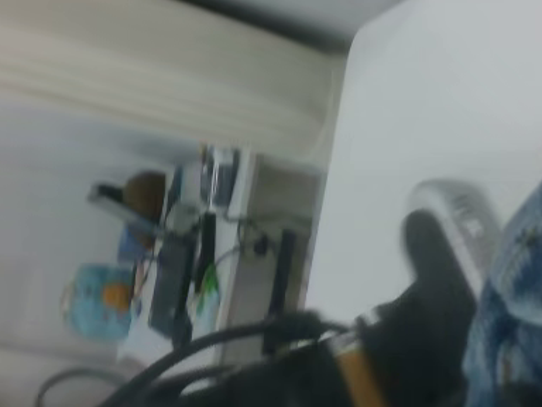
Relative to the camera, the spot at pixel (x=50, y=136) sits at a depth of 2.59 m.
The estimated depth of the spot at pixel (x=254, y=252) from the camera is 1.83 m.
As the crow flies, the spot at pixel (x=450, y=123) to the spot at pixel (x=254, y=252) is 1.13 m.
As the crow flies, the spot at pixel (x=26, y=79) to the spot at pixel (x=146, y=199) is 1.81 m.
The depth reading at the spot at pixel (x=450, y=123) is 0.74 m.
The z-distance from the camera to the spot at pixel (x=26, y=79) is 0.97 m.
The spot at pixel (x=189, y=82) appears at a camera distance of 1.02 m.
